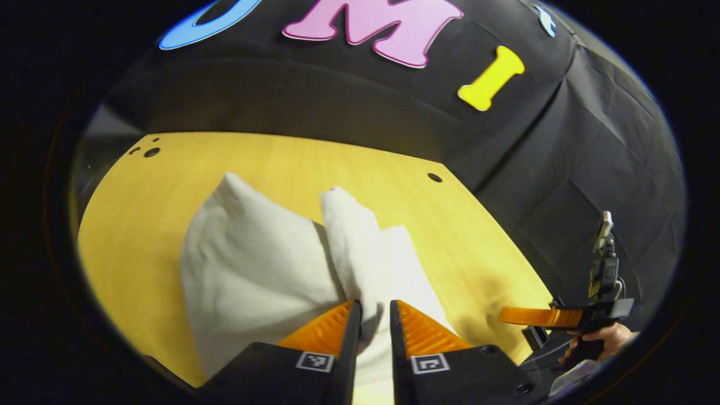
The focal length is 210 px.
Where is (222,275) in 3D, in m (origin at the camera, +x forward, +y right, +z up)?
(0.149, -0.131, -0.074)

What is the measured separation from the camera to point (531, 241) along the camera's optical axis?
62.2 centimetres

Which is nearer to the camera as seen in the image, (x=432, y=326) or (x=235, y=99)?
(x=432, y=326)

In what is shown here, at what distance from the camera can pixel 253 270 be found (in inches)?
6.03

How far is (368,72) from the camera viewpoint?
36.3cm

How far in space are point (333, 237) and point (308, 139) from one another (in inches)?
17.55

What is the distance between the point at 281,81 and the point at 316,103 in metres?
0.106

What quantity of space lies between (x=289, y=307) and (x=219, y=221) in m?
0.123

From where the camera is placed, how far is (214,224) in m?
0.178

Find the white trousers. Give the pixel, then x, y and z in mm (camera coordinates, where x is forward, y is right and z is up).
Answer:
(270, 270), at (151, -76, -63)

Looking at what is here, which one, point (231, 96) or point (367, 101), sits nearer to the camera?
point (231, 96)

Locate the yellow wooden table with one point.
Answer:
(161,187)

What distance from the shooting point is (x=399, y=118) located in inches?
19.68

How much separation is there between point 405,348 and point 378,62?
0.498 meters

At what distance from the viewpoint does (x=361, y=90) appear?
0.410m

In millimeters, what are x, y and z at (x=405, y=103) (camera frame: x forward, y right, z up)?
(457, 108, 287)

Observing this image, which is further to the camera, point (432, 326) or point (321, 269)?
point (321, 269)

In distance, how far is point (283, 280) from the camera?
0.148 metres

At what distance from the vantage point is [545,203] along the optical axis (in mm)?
488
